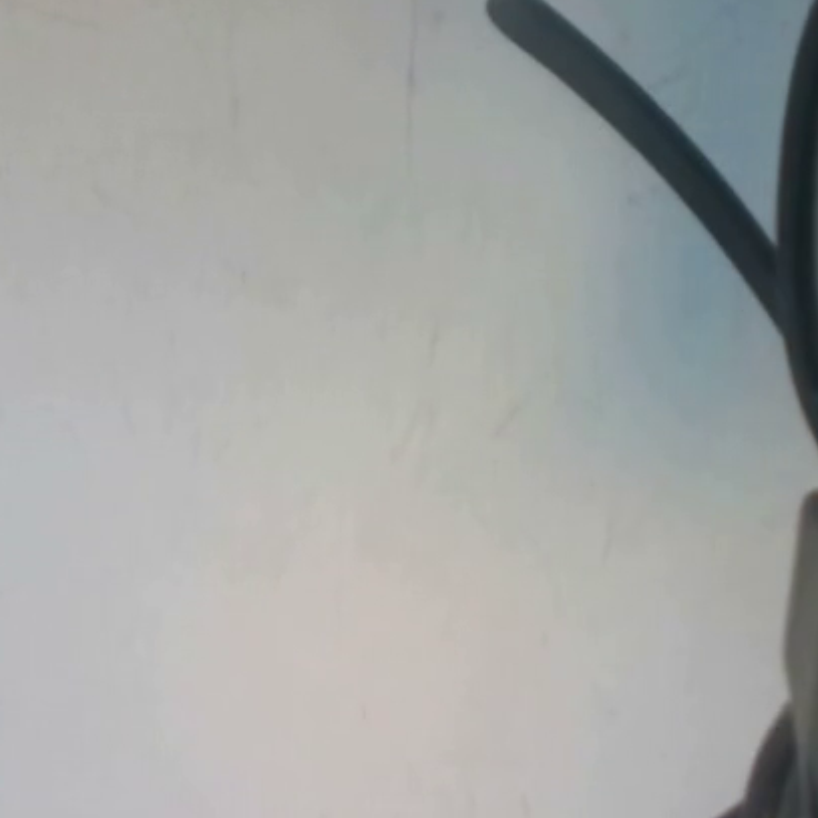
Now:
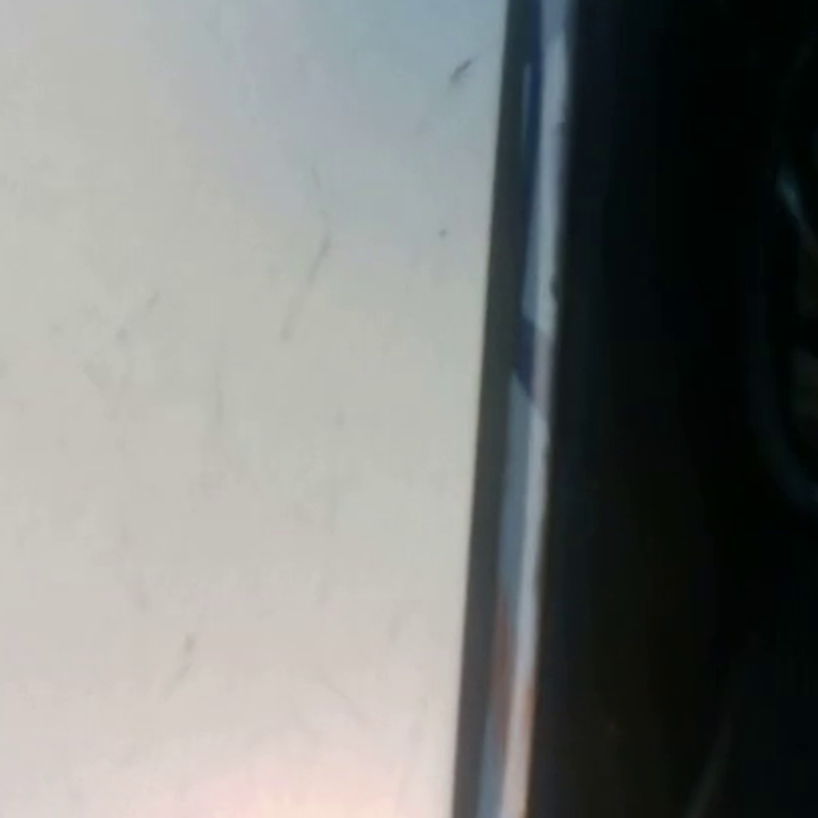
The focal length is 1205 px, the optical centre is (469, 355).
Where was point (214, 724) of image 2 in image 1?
out of view
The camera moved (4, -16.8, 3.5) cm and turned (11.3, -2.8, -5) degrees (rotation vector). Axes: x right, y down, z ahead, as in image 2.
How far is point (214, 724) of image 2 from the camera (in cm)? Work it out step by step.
In image 1: out of view, so can't triangulate
Estimated depth ≈ 13.8 cm
